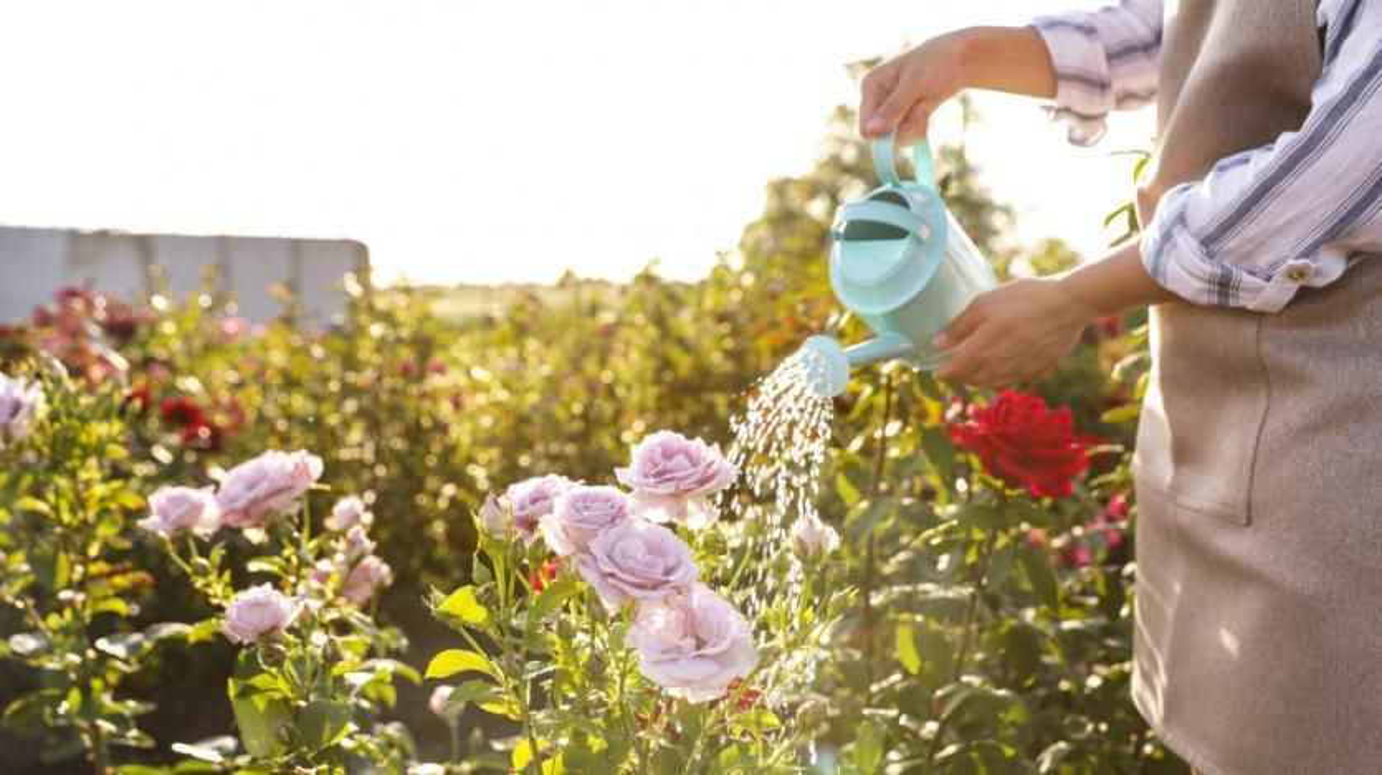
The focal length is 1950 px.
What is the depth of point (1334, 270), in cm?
141.8
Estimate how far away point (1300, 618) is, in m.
1.437
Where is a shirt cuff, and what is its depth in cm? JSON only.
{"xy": [1209, 270], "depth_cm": 145.0}
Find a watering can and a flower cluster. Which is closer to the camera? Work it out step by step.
Watering can: pixel (896, 273), depth ≈ 165.9 cm
Flower cluster: pixel (643, 557), depth ≈ 135.1 cm
Compare the depths: 135.1 < 165.9
Closer to the camera: flower cluster
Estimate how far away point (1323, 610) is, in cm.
142.1
